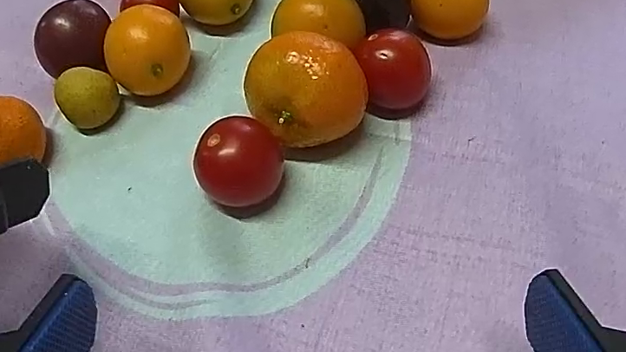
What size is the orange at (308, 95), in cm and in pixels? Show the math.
Real size: about 4.1 cm
Edges: (278, 35), (332, 143)
Apparent size = sqrt((332 - 278)^2 + (143 - 35)^2) = 121 px
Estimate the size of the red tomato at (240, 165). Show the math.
Real size: about 3.1 cm
Edges: (207, 128), (271, 200)
Apparent size = sqrt((271 - 207)^2 + (200 - 128)^2) = 96 px
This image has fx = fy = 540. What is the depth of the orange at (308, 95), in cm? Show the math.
Distance from the camera = focal length * real size / apparent size = 540 * 4.1 / 121 = 18.3 cm
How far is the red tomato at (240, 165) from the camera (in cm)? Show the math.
Distance from the camera = focal length * real size / apparent size = 540 * 3.1 / 96 = 17.4 cm
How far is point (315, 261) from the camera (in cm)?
16.8
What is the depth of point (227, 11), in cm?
23.7
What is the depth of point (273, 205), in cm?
18.3
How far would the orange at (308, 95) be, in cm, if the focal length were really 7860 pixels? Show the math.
Distance from the camera = focal length * real size / apparent size = 7860 * 4.1 / 121 = 266.3 cm
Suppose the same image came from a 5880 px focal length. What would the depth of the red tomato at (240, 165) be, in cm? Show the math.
Distance from the camera = focal length * real size / apparent size = 5880 * 3.1 / 96 = 189.9 cm
